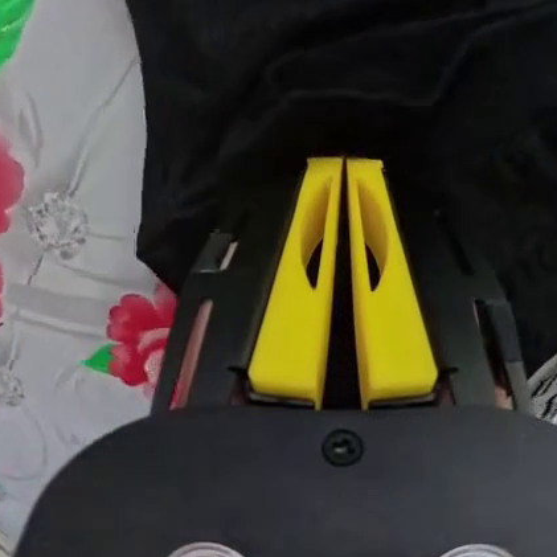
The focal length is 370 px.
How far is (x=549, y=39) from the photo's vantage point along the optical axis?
14.8cm

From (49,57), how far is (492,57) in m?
0.226

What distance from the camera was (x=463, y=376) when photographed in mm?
65

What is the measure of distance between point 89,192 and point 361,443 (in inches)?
6.02

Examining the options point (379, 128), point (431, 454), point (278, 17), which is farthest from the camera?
point (379, 128)

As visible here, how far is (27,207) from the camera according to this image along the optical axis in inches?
6.18

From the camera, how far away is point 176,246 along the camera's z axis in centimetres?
15.8

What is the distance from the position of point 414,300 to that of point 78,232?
15.0 cm

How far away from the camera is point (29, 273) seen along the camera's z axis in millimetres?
168

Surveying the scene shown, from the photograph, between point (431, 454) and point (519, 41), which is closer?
point (431, 454)

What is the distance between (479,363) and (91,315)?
0.558 ft

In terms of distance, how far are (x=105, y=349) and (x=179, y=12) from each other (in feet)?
0.529

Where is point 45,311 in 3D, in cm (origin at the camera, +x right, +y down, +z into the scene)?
(-11.6, 2.4, 17.5)

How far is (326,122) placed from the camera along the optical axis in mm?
152

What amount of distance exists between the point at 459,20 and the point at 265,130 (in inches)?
4.69

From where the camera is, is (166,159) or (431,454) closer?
(431,454)

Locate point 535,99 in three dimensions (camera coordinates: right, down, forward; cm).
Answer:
(14.7, -9.5, 16.1)

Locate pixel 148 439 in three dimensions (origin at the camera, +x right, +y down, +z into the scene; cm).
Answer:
(-2.2, 2.8, 6.0)

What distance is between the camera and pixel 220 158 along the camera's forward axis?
0.493ft

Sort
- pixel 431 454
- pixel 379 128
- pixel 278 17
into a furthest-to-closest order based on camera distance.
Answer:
pixel 379 128 > pixel 278 17 > pixel 431 454

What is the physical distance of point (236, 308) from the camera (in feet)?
0.267

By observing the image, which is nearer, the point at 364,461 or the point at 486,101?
the point at 364,461

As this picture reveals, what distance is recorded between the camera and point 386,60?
0.482 feet
